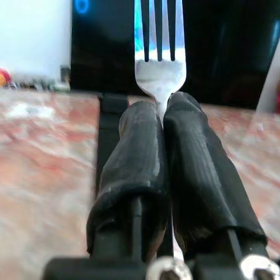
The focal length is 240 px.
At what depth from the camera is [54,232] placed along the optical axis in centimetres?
27.1

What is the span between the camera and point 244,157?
506 millimetres

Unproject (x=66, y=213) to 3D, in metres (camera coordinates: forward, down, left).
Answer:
(0.301, 0.091, 0.092)

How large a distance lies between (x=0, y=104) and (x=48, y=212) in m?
0.439

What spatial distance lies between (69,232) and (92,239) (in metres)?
0.228

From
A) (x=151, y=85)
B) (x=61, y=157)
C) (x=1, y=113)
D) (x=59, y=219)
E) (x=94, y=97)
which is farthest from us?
(x=94, y=97)

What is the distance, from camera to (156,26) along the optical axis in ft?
0.363

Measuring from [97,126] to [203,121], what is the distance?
0.508m

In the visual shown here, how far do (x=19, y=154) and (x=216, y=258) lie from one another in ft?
1.364

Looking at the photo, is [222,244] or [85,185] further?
[85,185]

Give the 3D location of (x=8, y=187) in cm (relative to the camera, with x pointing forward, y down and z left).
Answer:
(32.9, 6.5, 17.7)

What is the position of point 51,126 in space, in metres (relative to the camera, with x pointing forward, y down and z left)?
(0.531, -0.029, 0.195)

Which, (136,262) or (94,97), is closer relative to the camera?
(136,262)

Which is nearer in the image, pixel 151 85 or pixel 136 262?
pixel 136 262

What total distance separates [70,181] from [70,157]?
0.236 feet

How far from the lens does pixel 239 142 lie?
58.5 centimetres

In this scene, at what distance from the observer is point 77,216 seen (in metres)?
0.298

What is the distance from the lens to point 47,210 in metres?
0.302

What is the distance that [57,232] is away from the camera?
10.75 inches

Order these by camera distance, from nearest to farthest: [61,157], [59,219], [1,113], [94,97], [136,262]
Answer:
1. [136,262]
2. [59,219]
3. [61,157]
4. [1,113]
5. [94,97]

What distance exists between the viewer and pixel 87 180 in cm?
36.7

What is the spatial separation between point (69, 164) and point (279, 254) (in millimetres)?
326

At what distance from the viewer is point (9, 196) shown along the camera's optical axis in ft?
1.035
